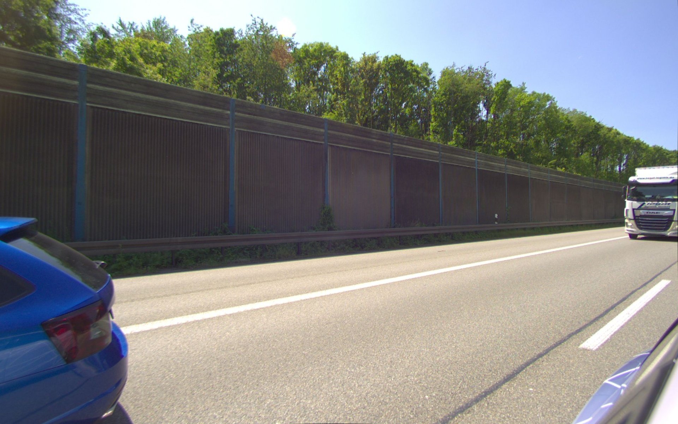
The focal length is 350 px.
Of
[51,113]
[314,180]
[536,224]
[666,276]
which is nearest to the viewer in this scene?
[666,276]

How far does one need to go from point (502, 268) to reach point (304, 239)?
5.87 metres

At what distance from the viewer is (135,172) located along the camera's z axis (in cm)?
971

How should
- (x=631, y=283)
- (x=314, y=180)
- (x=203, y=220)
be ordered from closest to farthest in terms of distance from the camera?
(x=631, y=283) → (x=203, y=220) → (x=314, y=180)

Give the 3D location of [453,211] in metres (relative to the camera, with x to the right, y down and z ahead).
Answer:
(6.73, 0.17, 19.77)

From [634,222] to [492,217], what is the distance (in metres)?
7.17

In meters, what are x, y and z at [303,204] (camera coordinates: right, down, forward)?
(-1.19, -0.14, 13.22)

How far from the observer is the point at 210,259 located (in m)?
9.61

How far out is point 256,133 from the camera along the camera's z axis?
39.6ft

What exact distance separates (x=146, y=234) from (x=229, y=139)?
378 centimetres

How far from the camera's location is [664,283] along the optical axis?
23.6 feet

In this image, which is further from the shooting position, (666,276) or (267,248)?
(267,248)

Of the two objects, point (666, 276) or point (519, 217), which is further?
point (519, 217)

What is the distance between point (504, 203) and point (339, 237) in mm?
15930

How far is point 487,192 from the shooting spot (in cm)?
2229

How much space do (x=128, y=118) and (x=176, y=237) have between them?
11.7 feet

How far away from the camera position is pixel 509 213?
79.2 ft

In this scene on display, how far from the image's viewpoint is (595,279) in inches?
299

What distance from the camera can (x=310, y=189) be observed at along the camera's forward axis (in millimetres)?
13494

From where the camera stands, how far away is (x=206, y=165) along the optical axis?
35.9 feet

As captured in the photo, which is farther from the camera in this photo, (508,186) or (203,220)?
(508,186)

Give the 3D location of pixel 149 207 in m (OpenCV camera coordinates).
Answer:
(-5.23, -0.01, 9.89)

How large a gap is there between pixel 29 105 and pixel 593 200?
43762mm
